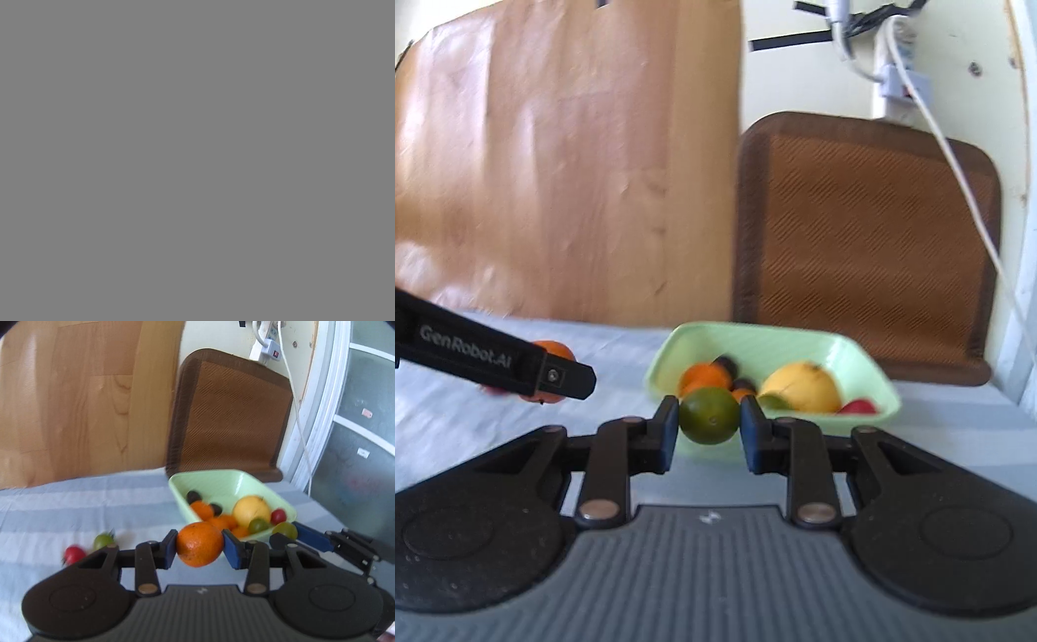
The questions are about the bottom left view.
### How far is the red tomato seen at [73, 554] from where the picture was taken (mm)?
165 millimeters

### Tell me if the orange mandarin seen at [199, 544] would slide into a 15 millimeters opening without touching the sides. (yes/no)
no

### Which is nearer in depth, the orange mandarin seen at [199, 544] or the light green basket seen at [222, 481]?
the orange mandarin

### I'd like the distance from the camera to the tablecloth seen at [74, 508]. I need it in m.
0.263 meters

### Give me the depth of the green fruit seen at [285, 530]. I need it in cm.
17.3 centimeters

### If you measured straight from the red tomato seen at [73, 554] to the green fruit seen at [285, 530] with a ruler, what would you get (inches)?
9.3 inches

